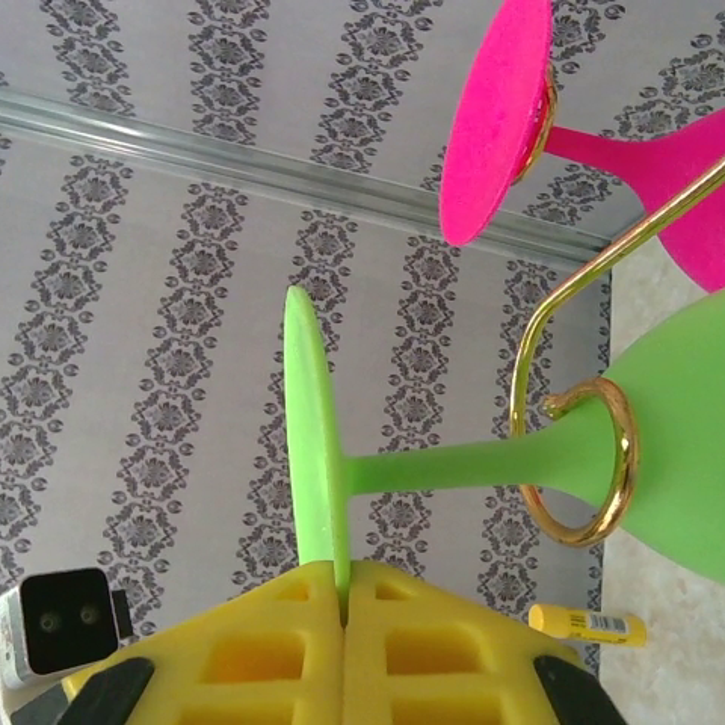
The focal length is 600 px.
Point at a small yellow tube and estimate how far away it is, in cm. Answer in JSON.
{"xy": [562, 623], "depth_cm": 52.4}
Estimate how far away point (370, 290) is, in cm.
71.3
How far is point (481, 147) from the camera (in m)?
0.183
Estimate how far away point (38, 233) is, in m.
0.648
